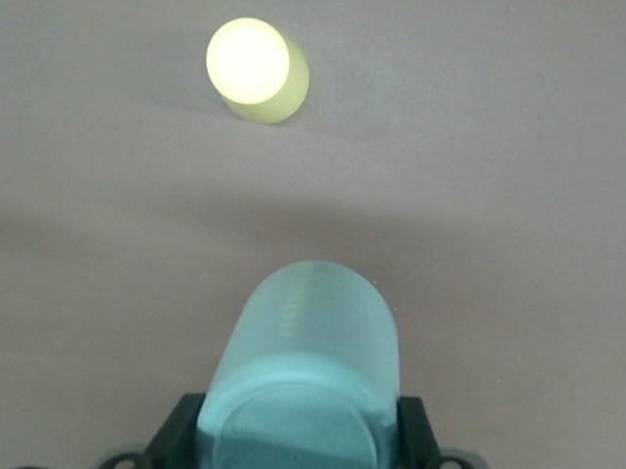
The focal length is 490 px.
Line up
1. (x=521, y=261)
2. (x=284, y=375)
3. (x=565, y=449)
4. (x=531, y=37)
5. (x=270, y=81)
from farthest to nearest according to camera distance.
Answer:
(x=565, y=449) > (x=521, y=261) > (x=531, y=37) > (x=270, y=81) > (x=284, y=375)

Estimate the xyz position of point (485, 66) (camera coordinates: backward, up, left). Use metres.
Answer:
(-0.401, 0.140, -0.144)

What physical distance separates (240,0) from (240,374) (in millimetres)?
357

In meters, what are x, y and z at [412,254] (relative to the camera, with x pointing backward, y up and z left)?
(-0.431, -0.017, -0.088)

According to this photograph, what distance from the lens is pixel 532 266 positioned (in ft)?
1.405

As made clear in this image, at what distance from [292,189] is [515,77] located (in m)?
0.209

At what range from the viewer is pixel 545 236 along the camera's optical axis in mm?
423

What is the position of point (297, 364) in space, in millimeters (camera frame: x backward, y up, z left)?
(-126, -33, 4)

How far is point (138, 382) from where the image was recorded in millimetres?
464

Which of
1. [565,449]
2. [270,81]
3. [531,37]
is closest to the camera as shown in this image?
[270,81]

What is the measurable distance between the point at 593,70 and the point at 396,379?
37.0cm

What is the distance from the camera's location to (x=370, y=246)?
432 mm

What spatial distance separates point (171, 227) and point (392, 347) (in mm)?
310

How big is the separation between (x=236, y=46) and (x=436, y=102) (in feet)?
0.572

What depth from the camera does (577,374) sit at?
44.4 centimetres

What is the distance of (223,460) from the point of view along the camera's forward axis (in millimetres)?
129

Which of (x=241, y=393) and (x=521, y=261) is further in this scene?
(x=521, y=261)

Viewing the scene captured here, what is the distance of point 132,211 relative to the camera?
0.436 meters

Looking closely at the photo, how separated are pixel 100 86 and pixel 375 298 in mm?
334

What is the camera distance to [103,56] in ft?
1.357

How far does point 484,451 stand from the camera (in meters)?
0.461

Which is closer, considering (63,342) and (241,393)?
(241,393)

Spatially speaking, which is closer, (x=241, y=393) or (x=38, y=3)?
(x=241, y=393)
